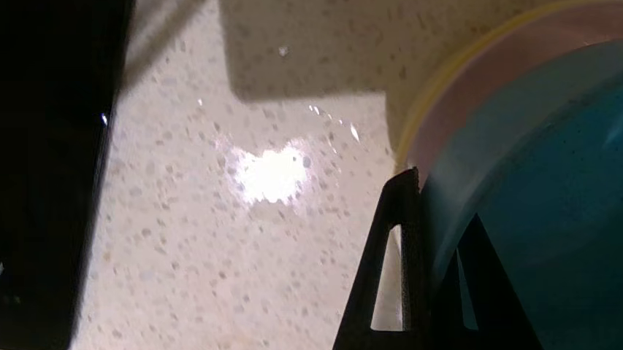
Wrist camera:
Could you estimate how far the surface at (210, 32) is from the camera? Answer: 18.3 cm
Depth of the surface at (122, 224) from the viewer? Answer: 20.9 cm
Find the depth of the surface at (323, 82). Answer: 19.0 cm
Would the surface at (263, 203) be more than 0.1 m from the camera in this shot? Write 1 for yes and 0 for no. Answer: 1
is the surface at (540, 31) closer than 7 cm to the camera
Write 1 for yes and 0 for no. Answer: 0
